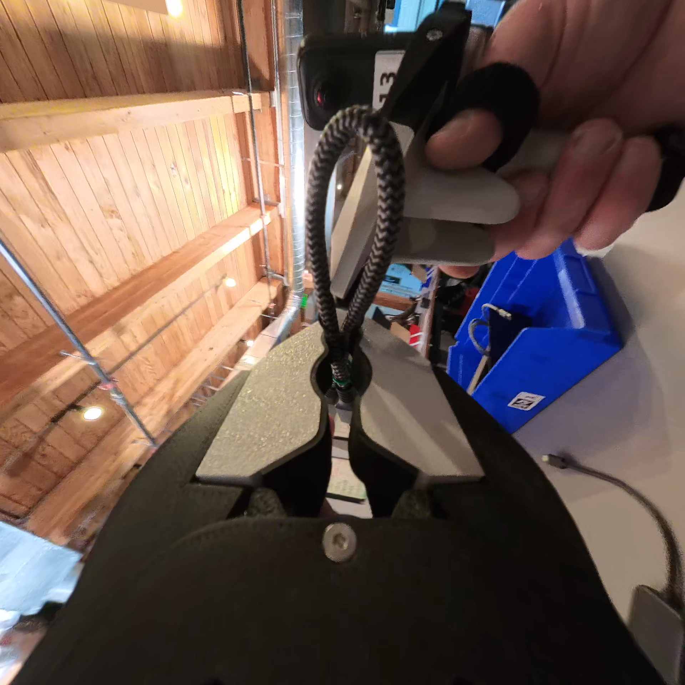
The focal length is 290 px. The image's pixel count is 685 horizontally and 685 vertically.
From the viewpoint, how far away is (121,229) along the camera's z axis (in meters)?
2.47

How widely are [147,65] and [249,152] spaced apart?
4.910 ft

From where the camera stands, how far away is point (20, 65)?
5.396ft

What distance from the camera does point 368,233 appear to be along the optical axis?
9.8 cm

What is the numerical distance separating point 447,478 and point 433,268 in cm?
397.3

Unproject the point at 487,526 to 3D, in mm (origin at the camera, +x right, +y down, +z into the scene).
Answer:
(28, 35, 54)

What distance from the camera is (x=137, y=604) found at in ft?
0.14

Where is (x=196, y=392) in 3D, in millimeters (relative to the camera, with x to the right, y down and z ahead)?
(-2051, 709, 4034)

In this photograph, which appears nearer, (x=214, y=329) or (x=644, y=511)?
(x=644, y=511)

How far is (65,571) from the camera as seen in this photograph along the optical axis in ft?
6.05

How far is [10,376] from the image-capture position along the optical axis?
1820 mm

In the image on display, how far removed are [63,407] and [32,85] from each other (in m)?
2.24

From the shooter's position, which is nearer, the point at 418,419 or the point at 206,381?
the point at 418,419

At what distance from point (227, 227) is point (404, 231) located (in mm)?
4001

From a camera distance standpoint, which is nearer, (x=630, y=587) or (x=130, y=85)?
(x=630, y=587)

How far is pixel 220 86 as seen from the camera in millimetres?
3036

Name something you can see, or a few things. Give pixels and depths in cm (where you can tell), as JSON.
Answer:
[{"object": "loose grey cable", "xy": [619, 483]}, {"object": "blue bin", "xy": [537, 355], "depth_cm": 33.3}, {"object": "doubled braided cable", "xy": [354, 207]}, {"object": "table", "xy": [630, 426], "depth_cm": 27.2}]

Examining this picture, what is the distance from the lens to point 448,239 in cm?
12.3
